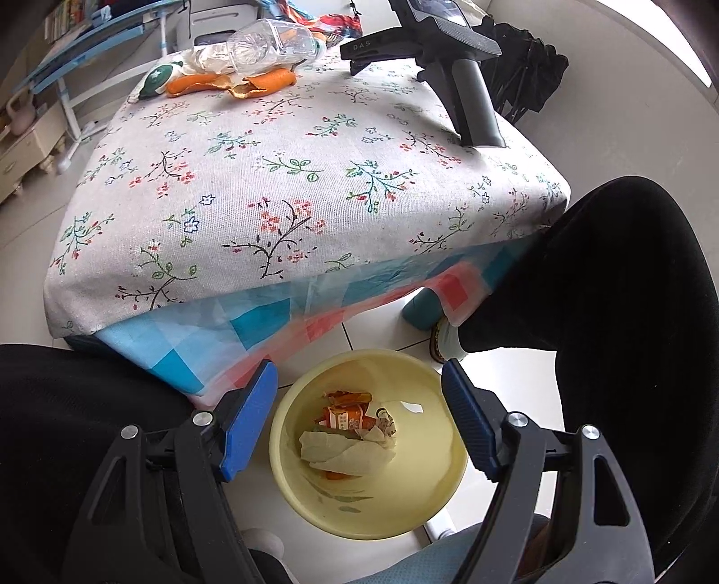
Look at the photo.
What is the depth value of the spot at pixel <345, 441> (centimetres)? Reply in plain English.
Looking through the camera, the spot at pixel <345, 441> is about 42.2 centimeters away.
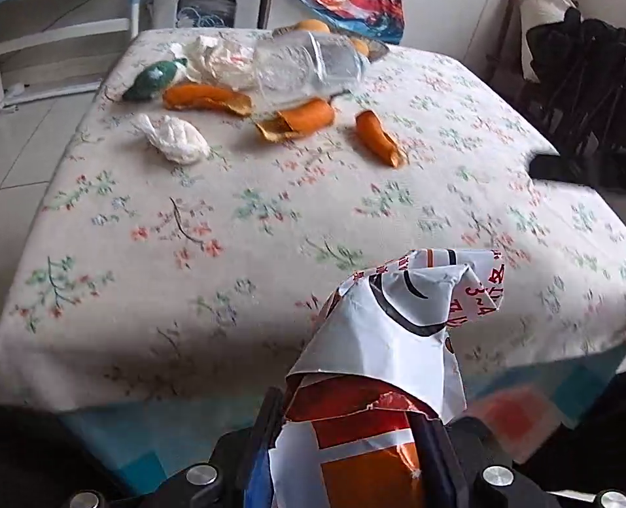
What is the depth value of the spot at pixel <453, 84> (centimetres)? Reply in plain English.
Looking through the camera, the spot at pixel <453, 84> is about 49.3 centimeters away.
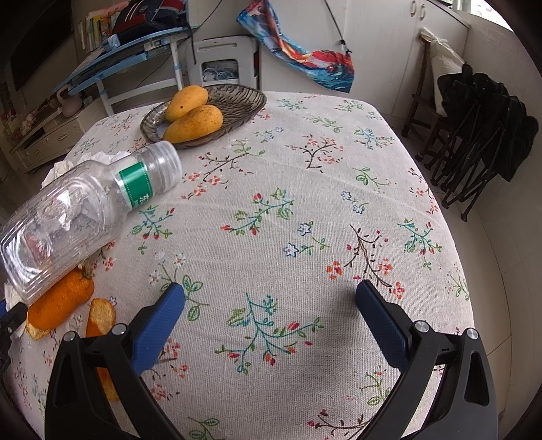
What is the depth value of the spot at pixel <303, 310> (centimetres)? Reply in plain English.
Looking through the camera, the spot at pixel <303, 310> is about 10.6 centimeters away.
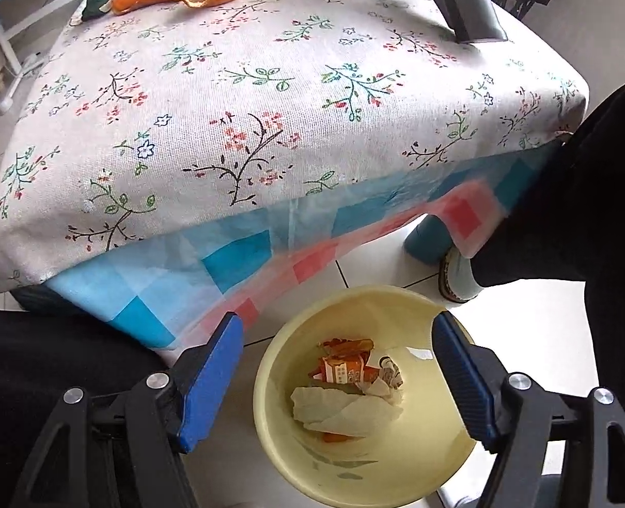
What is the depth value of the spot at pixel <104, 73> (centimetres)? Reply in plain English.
Looking through the camera, the spot at pixel <104, 73> is about 15.8 centimeters away.
